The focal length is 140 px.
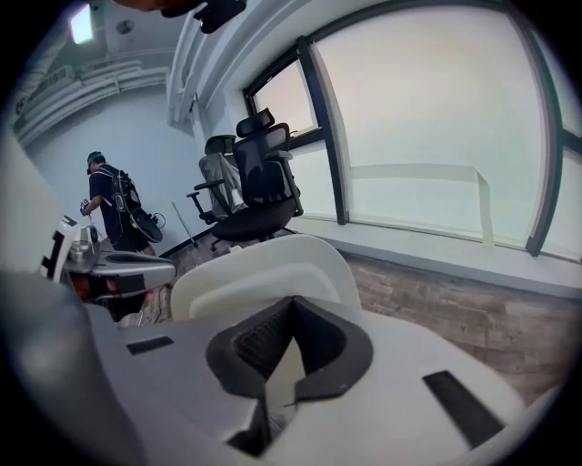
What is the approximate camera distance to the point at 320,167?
122.8 cm

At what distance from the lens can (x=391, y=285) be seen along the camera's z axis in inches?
24.96

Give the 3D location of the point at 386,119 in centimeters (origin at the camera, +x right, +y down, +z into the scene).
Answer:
(66.1, -75.5, 68.4)

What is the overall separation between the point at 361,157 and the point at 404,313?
107.5cm

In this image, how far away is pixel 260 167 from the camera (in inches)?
40.38

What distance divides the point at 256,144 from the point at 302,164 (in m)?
0.537

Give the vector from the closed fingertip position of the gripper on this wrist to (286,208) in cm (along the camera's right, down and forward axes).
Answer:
(-1.6, -16.8, 68.8)

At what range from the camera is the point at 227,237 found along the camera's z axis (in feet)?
2.432

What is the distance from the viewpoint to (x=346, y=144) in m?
0.971

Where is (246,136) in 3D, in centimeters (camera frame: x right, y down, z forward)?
(-38.1, -79.4, 103.0)

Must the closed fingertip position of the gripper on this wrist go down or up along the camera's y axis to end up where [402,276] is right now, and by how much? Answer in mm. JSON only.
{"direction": "down", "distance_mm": 231}

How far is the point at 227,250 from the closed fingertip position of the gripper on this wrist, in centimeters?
165.3

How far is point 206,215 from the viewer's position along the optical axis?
140.6 centimetres

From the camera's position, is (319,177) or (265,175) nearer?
(265,175)

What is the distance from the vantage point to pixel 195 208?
211.6 centimetres

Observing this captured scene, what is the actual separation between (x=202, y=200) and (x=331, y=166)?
7.282 feet

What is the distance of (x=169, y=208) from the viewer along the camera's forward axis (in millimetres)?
1818

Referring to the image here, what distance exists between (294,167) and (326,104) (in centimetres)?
72.4

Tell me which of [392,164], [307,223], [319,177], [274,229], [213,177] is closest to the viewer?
[274,229]

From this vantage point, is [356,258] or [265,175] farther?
[265,175]

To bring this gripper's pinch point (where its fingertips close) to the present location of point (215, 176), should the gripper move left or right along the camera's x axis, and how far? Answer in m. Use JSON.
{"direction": "left", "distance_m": 0.667}

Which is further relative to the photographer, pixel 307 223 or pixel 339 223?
pixel 307 223

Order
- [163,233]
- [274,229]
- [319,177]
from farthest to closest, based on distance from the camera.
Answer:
1. [163,233]
2. [319,177]
3. [274,229]

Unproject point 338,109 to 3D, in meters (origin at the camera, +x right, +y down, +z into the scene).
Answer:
(0.381, -0.943, 0.852)

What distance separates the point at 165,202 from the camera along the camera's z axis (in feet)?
5.785

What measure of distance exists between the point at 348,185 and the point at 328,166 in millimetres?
255

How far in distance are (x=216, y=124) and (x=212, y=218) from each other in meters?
1.385
